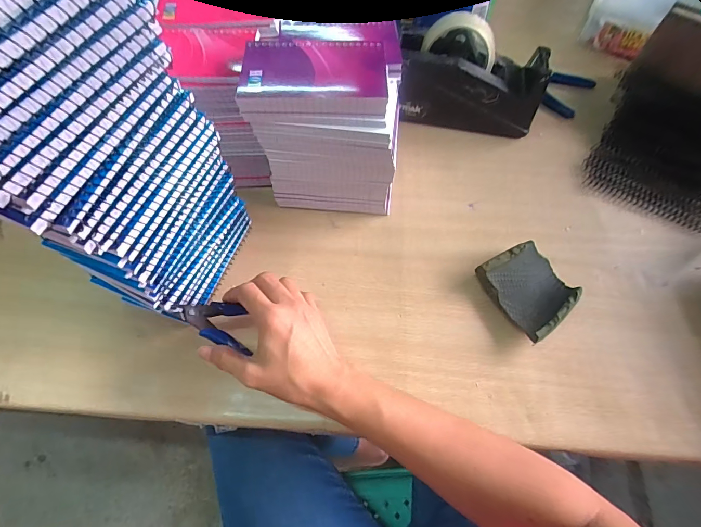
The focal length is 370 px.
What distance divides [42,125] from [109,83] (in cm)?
4.3

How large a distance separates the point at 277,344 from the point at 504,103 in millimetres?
412

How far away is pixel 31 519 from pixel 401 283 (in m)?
1.477

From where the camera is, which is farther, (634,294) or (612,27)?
(612,27)

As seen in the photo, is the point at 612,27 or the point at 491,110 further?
the point at 612,27

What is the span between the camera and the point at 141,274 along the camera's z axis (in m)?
0.284

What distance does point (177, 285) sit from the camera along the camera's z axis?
1.108ft

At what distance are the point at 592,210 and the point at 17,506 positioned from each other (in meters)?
1.720

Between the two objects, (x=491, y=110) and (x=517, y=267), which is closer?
(x=517, y=267)

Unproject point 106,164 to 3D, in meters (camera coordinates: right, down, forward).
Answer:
(-0.150, -0.061, 0.225)

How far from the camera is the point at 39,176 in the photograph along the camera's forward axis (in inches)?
7.59

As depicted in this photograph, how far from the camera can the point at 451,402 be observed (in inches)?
13.73

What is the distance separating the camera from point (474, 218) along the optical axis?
0.446m

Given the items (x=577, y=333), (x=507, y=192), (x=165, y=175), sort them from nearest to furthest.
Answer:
(x=165, y=175)
(x=577, y=333)
(x=507, y=192)

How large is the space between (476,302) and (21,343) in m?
0.471

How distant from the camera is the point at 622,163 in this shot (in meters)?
0.483

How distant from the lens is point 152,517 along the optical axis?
42.02 inches

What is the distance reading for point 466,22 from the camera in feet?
1.394

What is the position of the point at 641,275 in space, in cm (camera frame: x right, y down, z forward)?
(32.6, 1.3, 41.0)

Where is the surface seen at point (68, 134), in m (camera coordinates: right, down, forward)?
(-0.152, -0.069, 0.198)

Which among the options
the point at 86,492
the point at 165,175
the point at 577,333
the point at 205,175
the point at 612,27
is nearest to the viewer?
the point at 165,175

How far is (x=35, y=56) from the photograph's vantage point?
0.165 metres

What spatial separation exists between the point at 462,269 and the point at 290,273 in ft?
0.634
